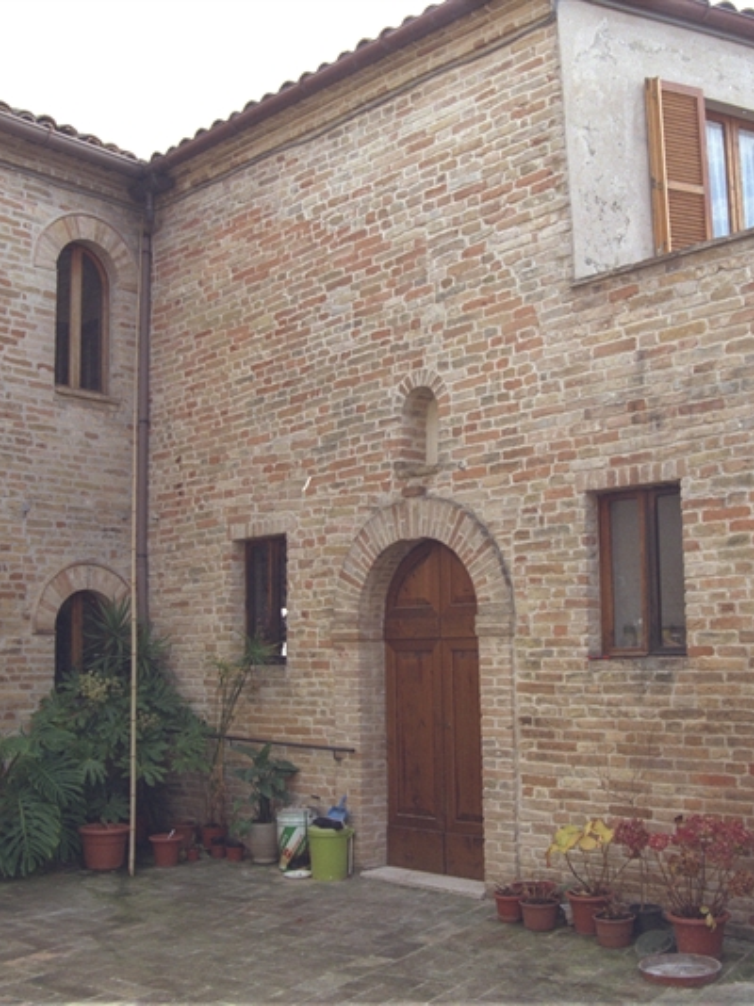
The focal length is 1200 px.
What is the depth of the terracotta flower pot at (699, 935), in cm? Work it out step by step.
Opposite edges: (666, 917), (725, 917)
Actual span: about 33.1 cm
Apparent span = 725 - 666 = 59 px
Distance = focal length * actual span / apparent span = 1200 * 33.1 / 59 = 673.2 cm
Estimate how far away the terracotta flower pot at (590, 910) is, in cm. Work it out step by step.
Opposite edges: (587, 893), (587, 936)
Actual span: about 27.0 cm
Apparent span = 936 - 893 = 43 px
Distance = focal length * actual span / apparent span = 1200 * 27.0 / 43 = 753.5 cm
